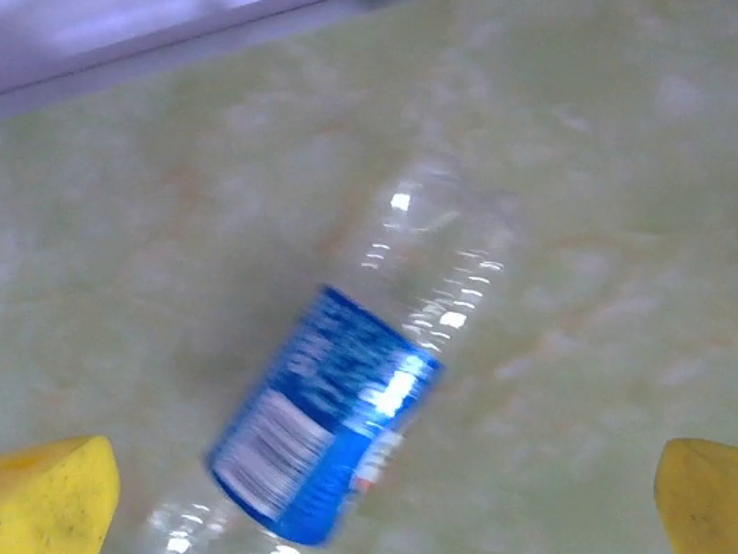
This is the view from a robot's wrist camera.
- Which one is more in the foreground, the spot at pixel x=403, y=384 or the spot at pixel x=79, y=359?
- The spot at pixel x=403, y=384
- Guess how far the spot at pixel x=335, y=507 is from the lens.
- Roughly 185 millimetres
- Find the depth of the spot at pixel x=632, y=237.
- Roughly 239 millimetres
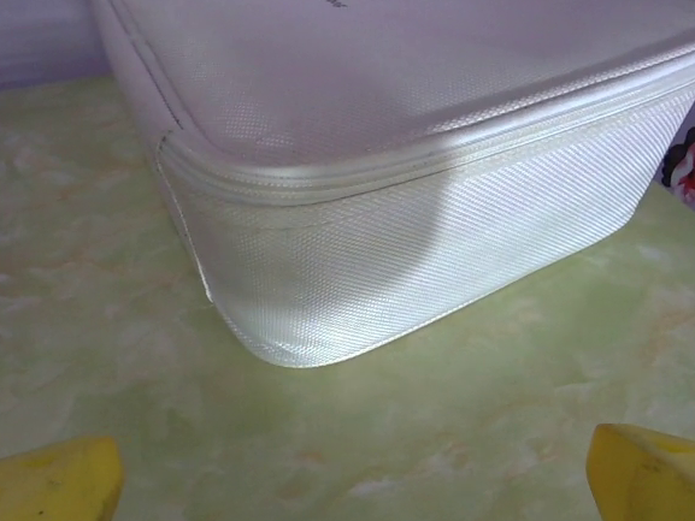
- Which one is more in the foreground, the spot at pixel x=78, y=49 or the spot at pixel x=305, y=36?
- The spot at pixel x=305, y=36
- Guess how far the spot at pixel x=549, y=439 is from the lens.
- Roughly 163 millimetres
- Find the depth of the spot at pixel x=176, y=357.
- Roughly 188 millimetres
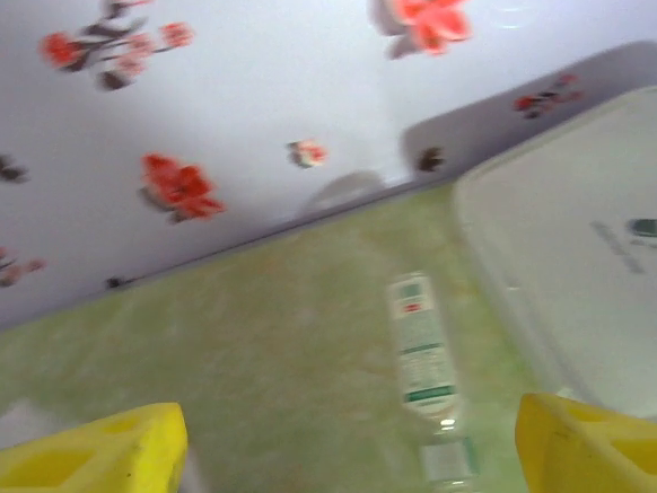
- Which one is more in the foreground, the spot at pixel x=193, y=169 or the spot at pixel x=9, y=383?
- The spot at pixel x=193, y=169
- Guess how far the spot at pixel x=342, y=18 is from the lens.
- Roughly 372 millimetres
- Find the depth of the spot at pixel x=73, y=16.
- Roughly 351 millimetres
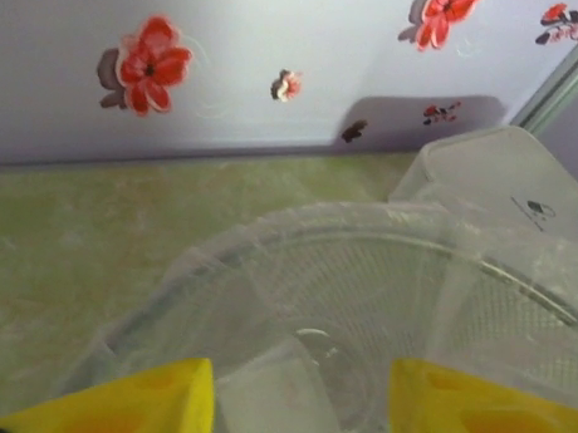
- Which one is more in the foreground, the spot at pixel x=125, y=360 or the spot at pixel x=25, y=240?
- The spot at pixel x=125, y=360
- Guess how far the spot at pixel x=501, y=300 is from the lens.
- Roughly 228 millimetres
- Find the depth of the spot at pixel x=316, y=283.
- Roughly 207 millimetres
